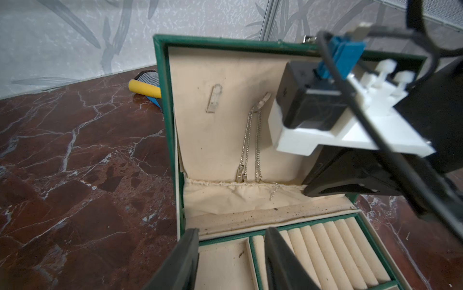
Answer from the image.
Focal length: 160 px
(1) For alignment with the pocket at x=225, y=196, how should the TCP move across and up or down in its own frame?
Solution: Left by 5 mm, down by 41 mm
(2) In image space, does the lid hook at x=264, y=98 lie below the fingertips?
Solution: No
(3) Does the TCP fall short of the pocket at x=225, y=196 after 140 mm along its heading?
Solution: No
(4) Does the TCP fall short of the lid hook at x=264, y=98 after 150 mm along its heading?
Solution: No
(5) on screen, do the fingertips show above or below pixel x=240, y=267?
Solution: Above
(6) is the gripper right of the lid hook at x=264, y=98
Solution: No
